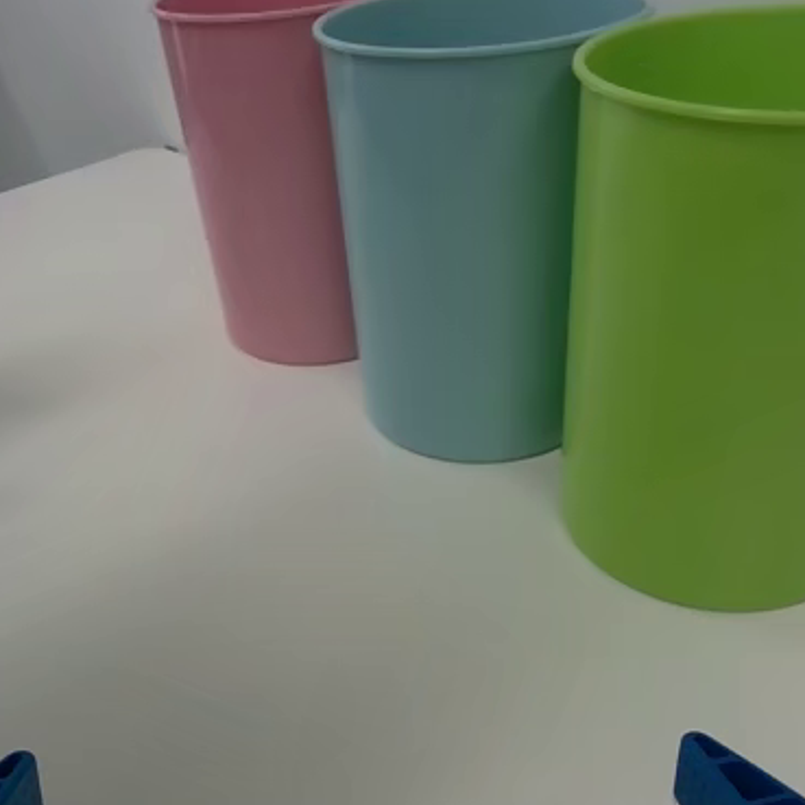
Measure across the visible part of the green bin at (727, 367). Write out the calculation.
Real size ≈ 26.3 cm
Edge pixels: (724, 11), (724, 609)
Size in the image = 609 − 11 = 598 px
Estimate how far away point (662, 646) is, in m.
0.39
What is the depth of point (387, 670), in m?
0.39
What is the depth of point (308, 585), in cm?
43.6
